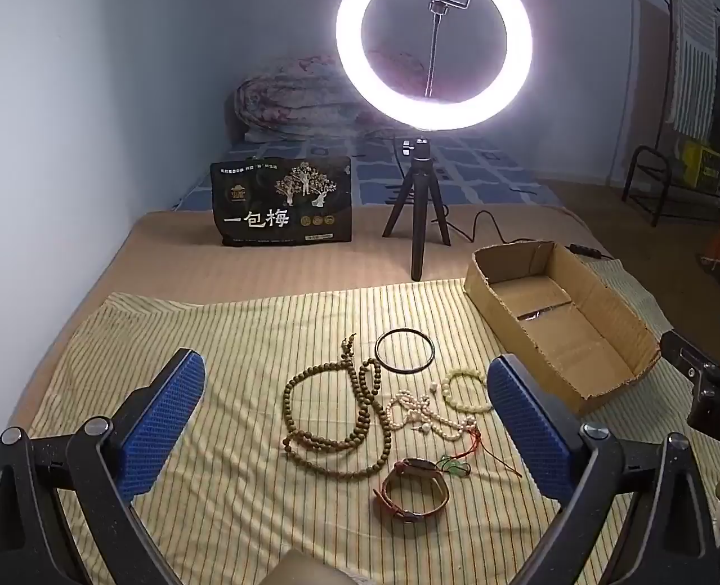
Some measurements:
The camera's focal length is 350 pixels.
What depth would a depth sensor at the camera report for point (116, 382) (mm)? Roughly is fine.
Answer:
About 335 mm.
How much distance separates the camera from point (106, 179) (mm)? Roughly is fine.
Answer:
About 486 mm.
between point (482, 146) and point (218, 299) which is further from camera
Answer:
Point (482, 146).
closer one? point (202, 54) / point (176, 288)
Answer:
Point (176, 288).
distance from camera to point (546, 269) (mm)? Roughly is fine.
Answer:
About 501 mm.
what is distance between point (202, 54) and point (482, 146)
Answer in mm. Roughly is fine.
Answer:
About 1031 mm.
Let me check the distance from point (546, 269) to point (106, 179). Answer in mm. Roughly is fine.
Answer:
About 784 mm.
